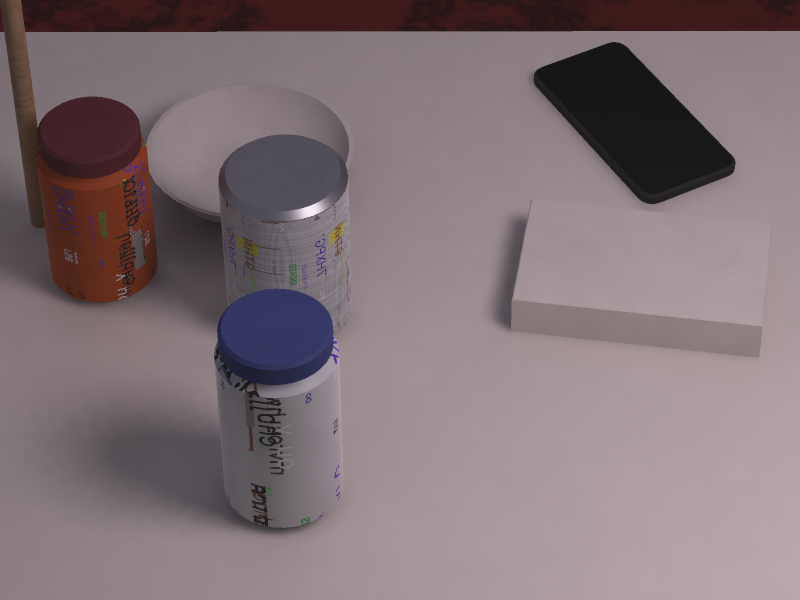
Query: Let me know the depth of the can at pixel (x=287, y=221).
Result: about 1.54 meters
Query: Between the phone at pixel (x=634, y=123) and the jar at pixel (x=279, y=408), which is further from where the shot was taken?
Result: the phone
Query: Depth of the surface at (x=665, y=497) from the viewer?
Result: about 1.53 meters
Query: In this picture, how far from the camera is the surface at (x=647, y=85)?
Result: about 1.77 meters
